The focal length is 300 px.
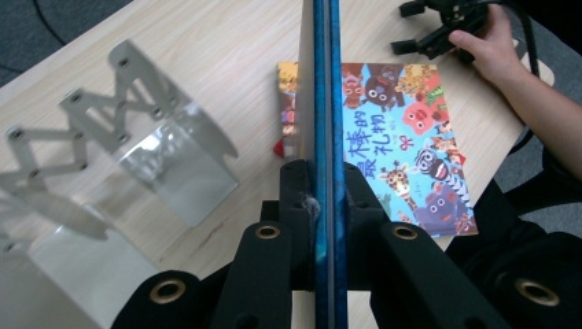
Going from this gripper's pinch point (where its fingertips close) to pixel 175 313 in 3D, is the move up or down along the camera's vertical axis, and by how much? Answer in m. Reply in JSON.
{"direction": "down", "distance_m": 0.018}

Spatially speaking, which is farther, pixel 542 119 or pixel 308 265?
pixel 542 119

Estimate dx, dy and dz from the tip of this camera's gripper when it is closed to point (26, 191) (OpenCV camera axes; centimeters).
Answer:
(-25.6, 1.7, 16.2)

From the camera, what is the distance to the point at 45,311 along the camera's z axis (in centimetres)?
33.5

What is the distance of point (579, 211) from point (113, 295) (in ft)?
5.634

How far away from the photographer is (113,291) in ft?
1.156

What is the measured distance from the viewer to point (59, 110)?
397 millimetres

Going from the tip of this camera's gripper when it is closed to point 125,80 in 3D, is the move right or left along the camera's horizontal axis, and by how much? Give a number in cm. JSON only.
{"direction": "left", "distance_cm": 17.1}

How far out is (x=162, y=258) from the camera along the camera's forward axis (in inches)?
14.59

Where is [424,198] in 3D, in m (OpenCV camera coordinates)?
(0.183, 0.046, 0.407)

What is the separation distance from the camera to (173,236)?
0.379m

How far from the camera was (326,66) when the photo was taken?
0.295ft

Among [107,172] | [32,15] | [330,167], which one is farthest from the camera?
[32,15]

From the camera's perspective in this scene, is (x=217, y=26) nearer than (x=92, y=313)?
No

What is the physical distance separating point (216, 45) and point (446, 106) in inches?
14.46

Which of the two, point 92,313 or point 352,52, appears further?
point 352,52

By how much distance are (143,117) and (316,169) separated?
395 millimetres

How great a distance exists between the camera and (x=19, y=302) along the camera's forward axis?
1.093 ft

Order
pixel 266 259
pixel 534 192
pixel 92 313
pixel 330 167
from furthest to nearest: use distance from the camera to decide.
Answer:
pixel 534 192 > pixel 92 313 > pixel 330 167 > pixel 266 259

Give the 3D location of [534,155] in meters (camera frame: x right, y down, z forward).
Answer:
(1.125, -0.043, 1.365)

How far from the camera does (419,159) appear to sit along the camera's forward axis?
42.3 cm

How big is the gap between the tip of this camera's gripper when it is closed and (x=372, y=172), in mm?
311

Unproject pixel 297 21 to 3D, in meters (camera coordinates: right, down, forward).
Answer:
(0.010, -0.239, 0.493)

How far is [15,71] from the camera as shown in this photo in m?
1.079

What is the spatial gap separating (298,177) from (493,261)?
54.6 centimetres

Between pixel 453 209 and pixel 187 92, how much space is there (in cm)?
41.0

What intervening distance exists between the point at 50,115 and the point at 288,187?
1.466ft
